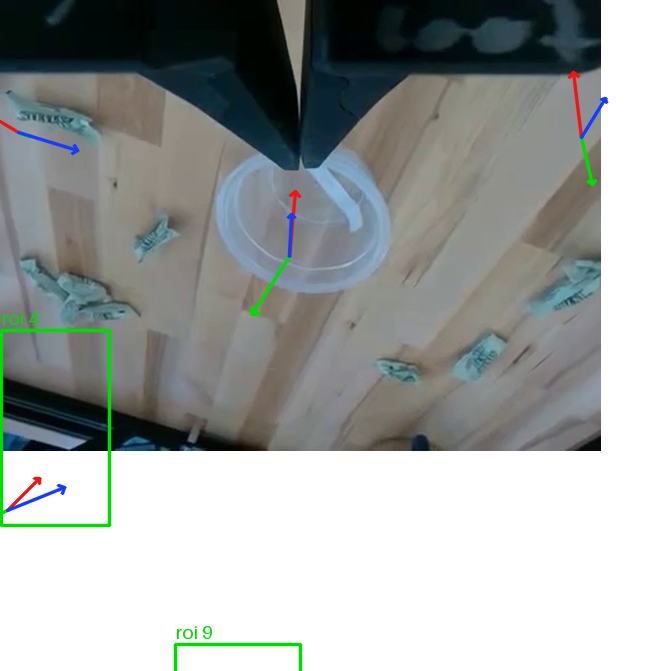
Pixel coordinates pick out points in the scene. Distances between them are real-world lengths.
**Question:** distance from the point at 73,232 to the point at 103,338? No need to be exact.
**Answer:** Close to 159 mm.

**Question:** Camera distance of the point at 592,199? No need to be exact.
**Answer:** It's roughly 252 mm from the lens.

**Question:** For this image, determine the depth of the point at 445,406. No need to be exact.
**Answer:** Maybe 428 mm.

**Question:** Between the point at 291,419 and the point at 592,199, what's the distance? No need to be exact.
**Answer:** About 415 mm.

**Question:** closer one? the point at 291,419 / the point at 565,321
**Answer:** The point at 565,321.

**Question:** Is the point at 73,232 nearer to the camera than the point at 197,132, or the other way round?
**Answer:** The point at 197,132 is closer.

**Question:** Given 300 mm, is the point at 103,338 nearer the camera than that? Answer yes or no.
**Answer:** No.

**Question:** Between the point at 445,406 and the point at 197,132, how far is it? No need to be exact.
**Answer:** Close to 374 mm.

